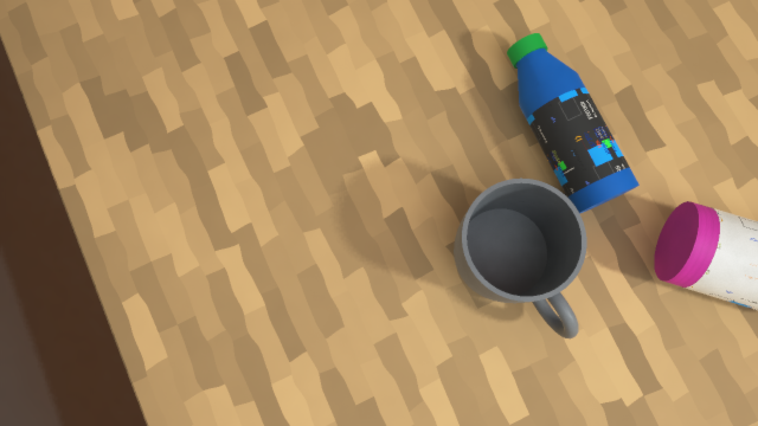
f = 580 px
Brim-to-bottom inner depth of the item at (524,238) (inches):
2.9
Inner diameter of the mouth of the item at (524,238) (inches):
3.1
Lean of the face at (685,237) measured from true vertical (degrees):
0
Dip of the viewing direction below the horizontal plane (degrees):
79
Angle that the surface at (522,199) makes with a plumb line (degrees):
3
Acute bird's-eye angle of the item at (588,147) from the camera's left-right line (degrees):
66
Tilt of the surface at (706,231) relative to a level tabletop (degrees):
9
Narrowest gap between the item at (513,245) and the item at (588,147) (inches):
0.8
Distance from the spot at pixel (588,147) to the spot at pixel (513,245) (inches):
3.7
